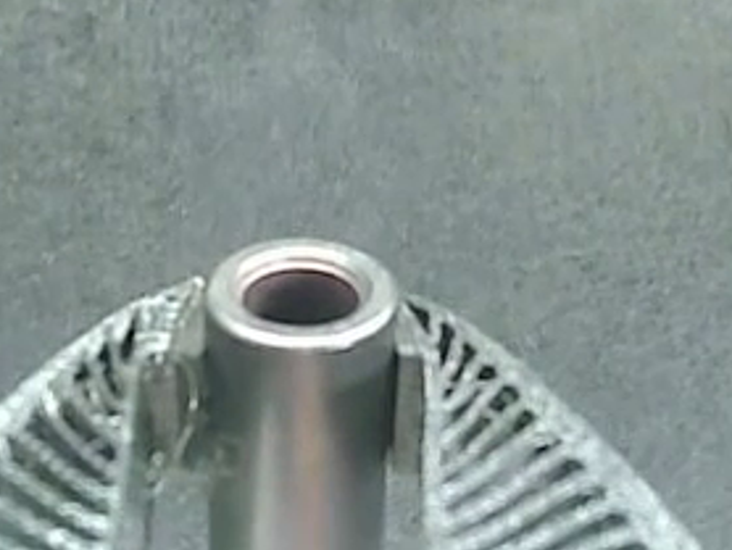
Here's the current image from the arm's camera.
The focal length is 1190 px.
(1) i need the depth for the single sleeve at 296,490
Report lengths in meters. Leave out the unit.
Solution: 0.127
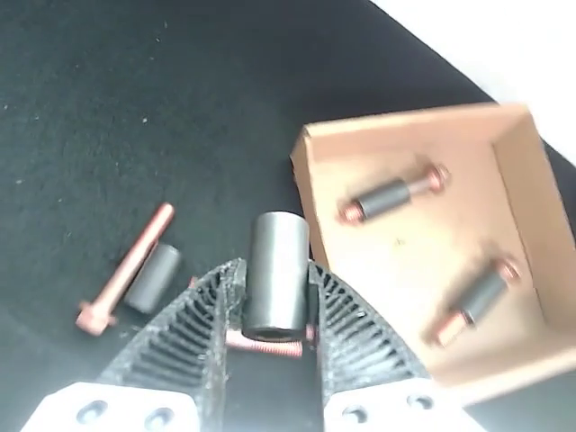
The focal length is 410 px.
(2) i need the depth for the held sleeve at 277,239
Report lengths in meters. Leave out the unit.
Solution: 0.125
